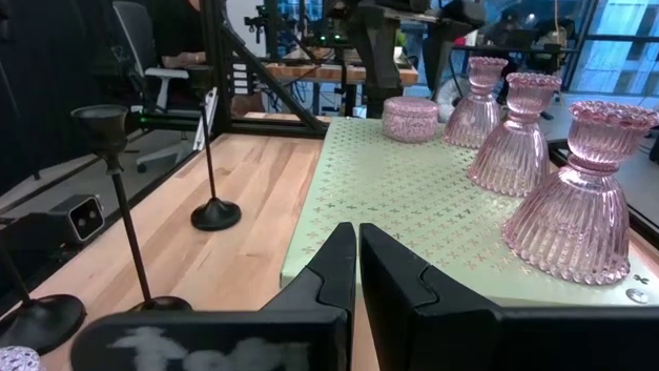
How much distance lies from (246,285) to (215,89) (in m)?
0.53

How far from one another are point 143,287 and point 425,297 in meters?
0.31

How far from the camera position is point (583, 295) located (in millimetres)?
183

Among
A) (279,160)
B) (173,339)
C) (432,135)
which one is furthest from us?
(279,160)

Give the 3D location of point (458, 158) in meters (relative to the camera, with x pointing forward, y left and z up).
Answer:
(0.352, -0.133, 0.028)

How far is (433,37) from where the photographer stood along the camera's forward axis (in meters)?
0.40

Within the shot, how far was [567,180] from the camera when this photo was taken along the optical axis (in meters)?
0.20

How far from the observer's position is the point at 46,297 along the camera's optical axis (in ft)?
1.10

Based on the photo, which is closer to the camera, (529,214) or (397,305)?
(397,305)

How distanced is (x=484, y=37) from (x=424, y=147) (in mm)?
3731

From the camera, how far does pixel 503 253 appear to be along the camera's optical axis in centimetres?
21.4

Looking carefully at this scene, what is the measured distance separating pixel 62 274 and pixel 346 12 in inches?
16.81

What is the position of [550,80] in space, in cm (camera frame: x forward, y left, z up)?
(26.4, -17.3, 8.2)

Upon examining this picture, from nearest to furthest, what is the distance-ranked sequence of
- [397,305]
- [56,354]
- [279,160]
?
[397,305] < [56,354] < [279,160]

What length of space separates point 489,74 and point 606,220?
0.725 feet

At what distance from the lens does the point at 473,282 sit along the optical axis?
0.19 metres

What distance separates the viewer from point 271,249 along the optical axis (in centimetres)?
42.7

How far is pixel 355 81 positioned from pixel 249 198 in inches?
49.14

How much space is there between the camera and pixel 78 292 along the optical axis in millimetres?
352

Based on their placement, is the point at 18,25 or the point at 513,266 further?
the point at 18,25

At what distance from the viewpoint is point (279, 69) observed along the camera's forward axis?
5.704ft

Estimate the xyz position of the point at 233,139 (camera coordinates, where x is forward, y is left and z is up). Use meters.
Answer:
(0.768, 0.215, 0.104)

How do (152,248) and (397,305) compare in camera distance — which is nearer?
(397,305)
